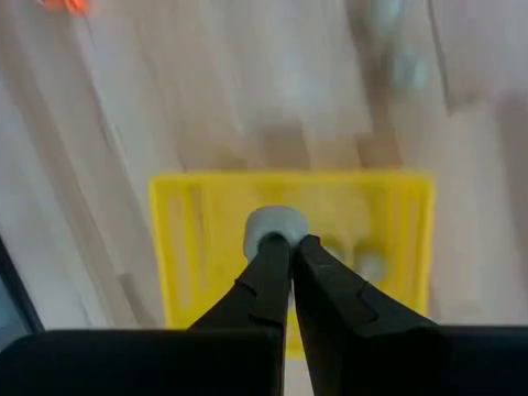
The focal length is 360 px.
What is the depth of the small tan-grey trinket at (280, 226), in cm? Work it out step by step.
Physical size ≈ 1.9 cm
Endpoints: (246, 238), (304, 218)
Size in pixels = √((304 - 246)² + (238 - 218)²) = 61 px
Depth = focal length · physical size / size in pixels = 360 · 1.9 / 61 = 11.2 cm
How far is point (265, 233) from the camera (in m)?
0.11
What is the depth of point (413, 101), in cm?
21.4
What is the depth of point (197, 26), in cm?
22.9
